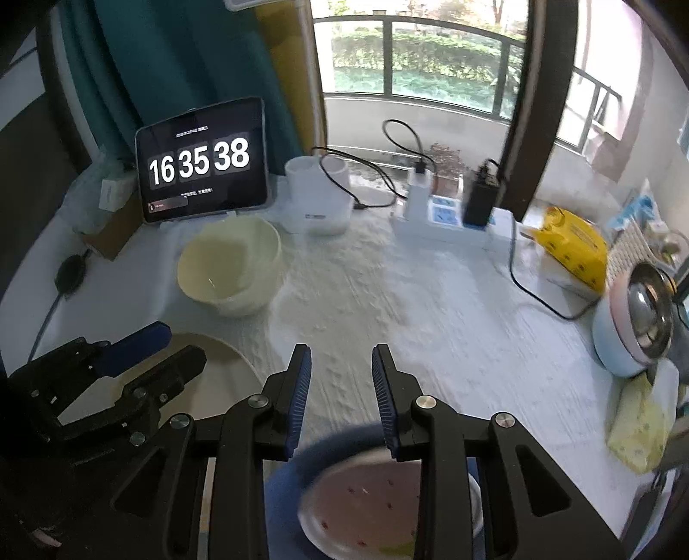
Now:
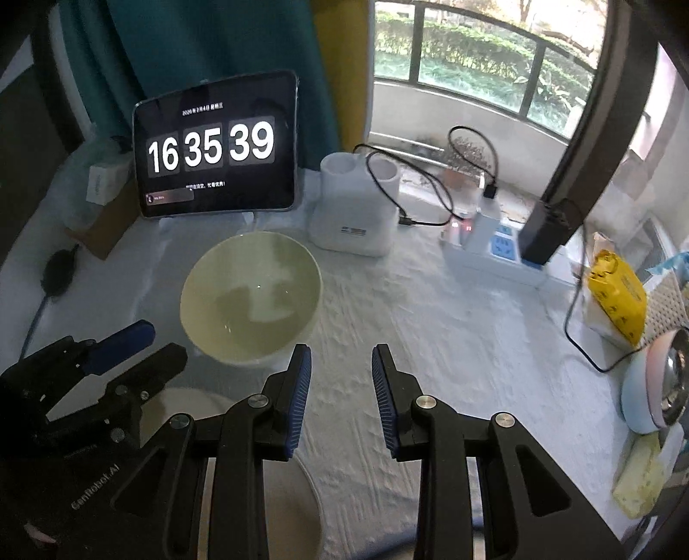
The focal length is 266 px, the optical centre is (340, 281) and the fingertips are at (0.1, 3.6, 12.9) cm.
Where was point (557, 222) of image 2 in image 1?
[486, 183]
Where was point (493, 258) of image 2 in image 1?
[435, 225]
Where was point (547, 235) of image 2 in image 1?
[479, 197]
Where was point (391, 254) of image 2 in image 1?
[347, 232]
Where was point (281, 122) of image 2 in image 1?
[253, 136]
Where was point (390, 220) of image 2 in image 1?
[346, 206]
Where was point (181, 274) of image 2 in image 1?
[178, 265]
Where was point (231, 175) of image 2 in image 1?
[217, 183]
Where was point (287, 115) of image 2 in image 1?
[257, 131]
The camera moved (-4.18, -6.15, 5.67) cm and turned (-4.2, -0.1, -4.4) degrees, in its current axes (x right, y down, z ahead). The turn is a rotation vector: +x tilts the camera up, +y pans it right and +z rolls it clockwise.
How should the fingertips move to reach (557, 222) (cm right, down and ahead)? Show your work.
Match in image 1: (486, 183)
Lens distortion: too large to triangulate
Estimated depth ≈ 20.2 cm
Right of the camera ≈ 22.5 cm
Down from the camera ≈ -6.2 cm
From the fingertips = (right, down, depth) − fingertips = (22.5, -6.2, 20.2) − (0.1, 3.6, 12.9) = (22.4, -9.8, 7.3) cm
Between the fingers? no
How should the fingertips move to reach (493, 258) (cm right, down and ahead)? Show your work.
Match in image 1: (435, 225)
Lens distortion: too large to triangulate
Estimated depth ≈ 26.1 cm
Right of the camera ≈ 17.1 cm
Down from the camera ≈ -2.6 cm
From the fingertips = (right, down, depth) − fingertips = (17.1, -2.6, 26.1) − (0.1, 3.6, 12.9) = (17.0, -6.2, 13.2) cm
Between the fingers? no
